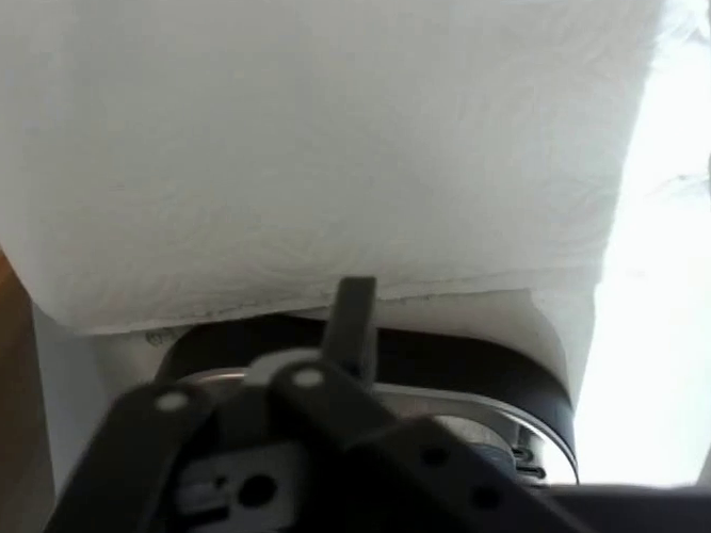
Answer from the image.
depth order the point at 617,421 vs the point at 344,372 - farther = the point at 617,421
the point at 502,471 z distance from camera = 89 mm
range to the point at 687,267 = 306 mm
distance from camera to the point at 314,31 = 269 mm
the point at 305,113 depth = 288 mm
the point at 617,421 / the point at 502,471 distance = 300 mm
